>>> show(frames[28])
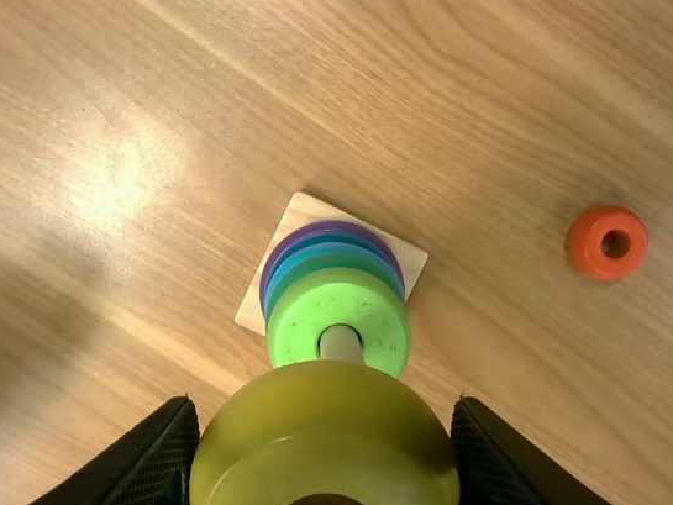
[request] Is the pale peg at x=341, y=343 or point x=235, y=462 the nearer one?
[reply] Point x=235, y=462.
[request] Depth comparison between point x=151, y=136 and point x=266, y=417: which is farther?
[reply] Point x=151, y=136.
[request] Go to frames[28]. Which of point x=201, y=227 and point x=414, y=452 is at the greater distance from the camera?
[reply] Point x=201, y=227.
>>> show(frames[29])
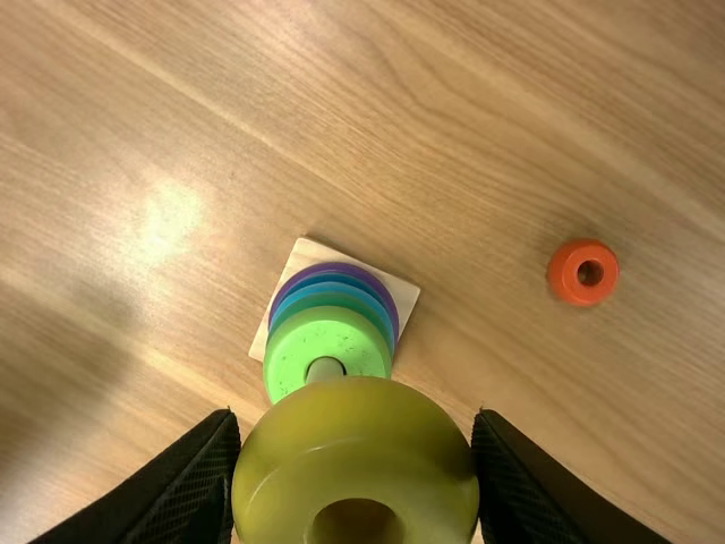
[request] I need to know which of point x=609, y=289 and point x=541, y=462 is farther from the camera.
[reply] Point x=609, y=289.
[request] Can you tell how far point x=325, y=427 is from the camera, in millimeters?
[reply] 81 mm.
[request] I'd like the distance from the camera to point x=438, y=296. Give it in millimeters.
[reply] 296 mm.
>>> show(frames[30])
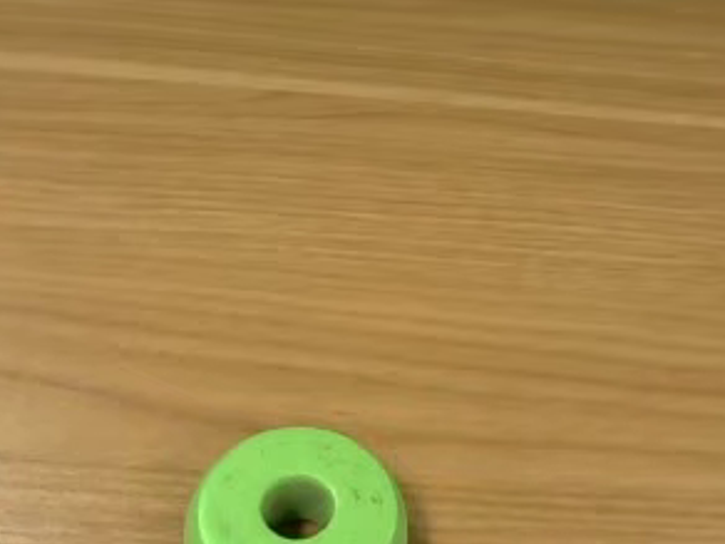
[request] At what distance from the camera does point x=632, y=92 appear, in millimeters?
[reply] 426 mm.
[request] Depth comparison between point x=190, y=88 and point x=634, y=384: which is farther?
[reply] Point x=190, y=88.
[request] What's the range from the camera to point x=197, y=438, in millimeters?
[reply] 276 mm.
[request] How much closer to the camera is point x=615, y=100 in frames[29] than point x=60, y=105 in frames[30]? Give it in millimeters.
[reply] 102 mm.
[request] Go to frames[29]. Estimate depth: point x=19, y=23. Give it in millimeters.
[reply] 267 mm.
